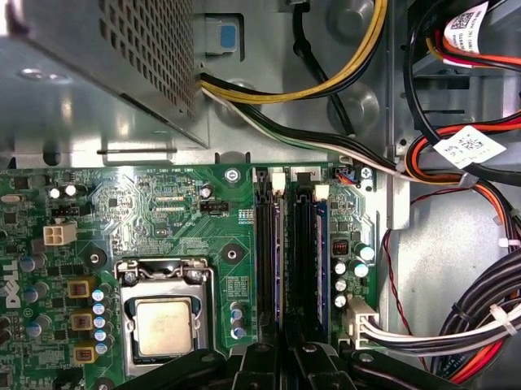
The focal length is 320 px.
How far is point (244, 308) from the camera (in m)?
0.181
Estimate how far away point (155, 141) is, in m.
0.138
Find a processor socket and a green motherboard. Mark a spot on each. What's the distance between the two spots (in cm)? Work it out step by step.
Processor socket: at (164, 332), depth ≈ 17.5 cm
Green motherboard: at (125, 257), depth ≈ 17.6 cm
Offset across the image ≈ 4.6 cm
Depth offset = 17.6 - 17.5 = 0.1 cm
Total distance = √(offset across the image² + depth offset²) = √(4.6² + 0.1²) = 4.6 cm
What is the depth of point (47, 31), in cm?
3.7
